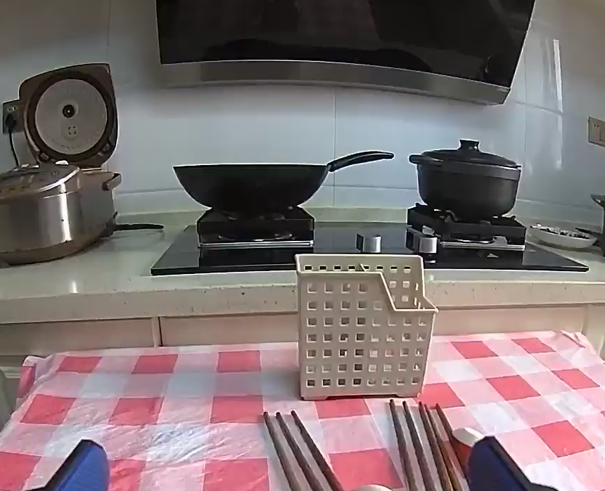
**Question:** distance camera the spot at pixel (501, 425)
No need to be exact.
**Answer:** around 40 centimeters

**Question:** distance camera the spot at pixel (346, 442)
No need to be exact.
**Answer:** around 38 centimeters

**Question:** distance camera the spot at pixel (274, 249)
No need to be exact.
**Answer:** around 78 centimeters

**Question:** distance camera the spot at pixel (354, 5)
No need to be exact.
**Answer:** around 90 centimeters

**Question:** distance camera the spot at pixel (254, 166)
No need to be exact.
**Answer:** around 72 centimeters

**Question:** distance camera the spot at pixel (79, 126)
No need to be exact.
**Answer:** around 96 centimeters

**Question:** Quick one: depth of the spot at pixel (531, 364)? No need to be exact.
**Answer:** around 54 centimeters

**Question:** What distance is there between the spot at pixel (354, 5) and the spot at pixel (346, 442)? No need to be exact.
**Answer:** around 92 centimeters

